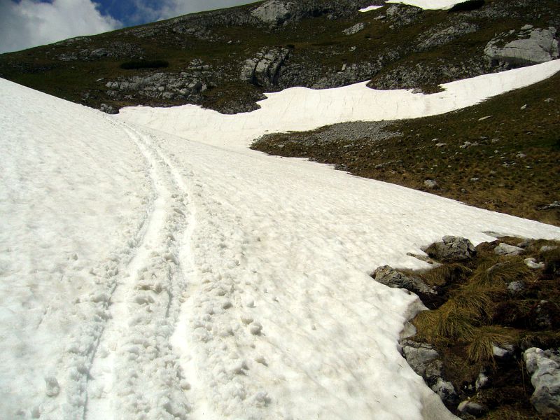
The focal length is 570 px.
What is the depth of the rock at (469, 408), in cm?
440.0
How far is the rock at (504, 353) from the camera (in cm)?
570.0
